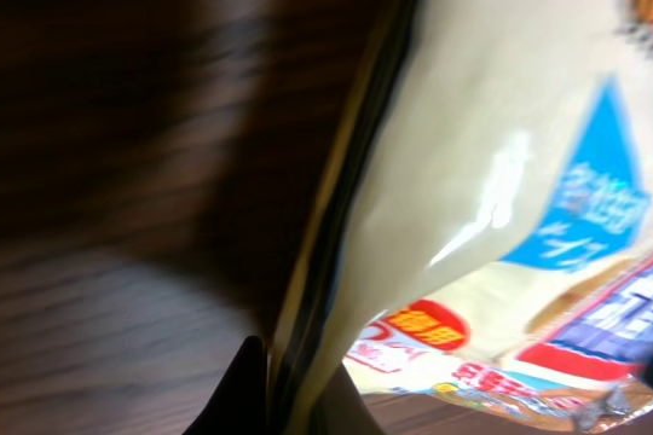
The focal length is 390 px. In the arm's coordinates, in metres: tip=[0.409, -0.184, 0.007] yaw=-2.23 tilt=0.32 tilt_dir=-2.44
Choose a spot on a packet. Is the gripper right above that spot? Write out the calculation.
Packet: pixel (487, 219)
Going straight down, the gripper lands at: (257, 314)
Offset right in the image ≈ 0.053 m
Offset up in the image ≈ 0.030 m
Image right, in the arm's axes = (cos(yaw), sin(yaw)) = (cos(-2.23), sin(-2.23)) = (-0.612, -0.790)
Image up, in the arm's axes = (-sin(yaw), cos(yaw)) = (0.790, -0.612)
Move = offset right × image right + offset up × image up = 0.053 × (-0.612, -0.790) + 0.030 × (0.790, -0.612) = (-0.009, -0.060) m
Target = tip + move = (0.409, -0.184) + (-0.009, -0.060) = (0.400, -0.244) m
Length of the move = √((-0.009)² + (-0.060)²) = 0.061 m
Lined up (within 0.02 m)? 0.061 ≥ 0.02, so no
